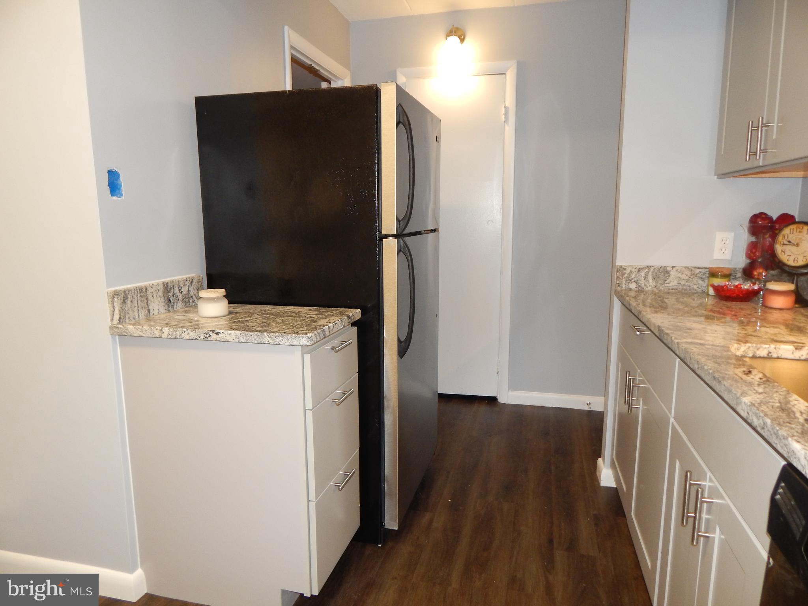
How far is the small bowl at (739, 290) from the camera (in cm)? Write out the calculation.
Edge pixels: (711, 288), (762, 289)
Actual size ≈ 19.1 cm
Size in pixels = √((762 − 711)² + (289 − 288)²) = 51 px
Focal length ≈ 540 px
Distance = focal length × actual size / size in pixels = 540 × 19.1 / 51 = 202.2 cm
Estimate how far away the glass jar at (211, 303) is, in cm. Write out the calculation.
Edge pixels: (197, 303), (228, 303)
Actual size ≈ 10.0 cm
Size in pixels = 228 − 197 = 31 px
Distance = focal length × actual size / size in pixels = 540 × 10.0 / 31 = 174.2 cm
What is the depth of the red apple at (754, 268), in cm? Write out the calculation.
Edge pixels: (742, 270), (766, 270)
Actual size ≈ 9.4 cm
Size in pixels = 766 − 742 = 24 px
Distance = focal length × actual size / size in pixels = 540 × 9.4 / 24 = 211.5 cm
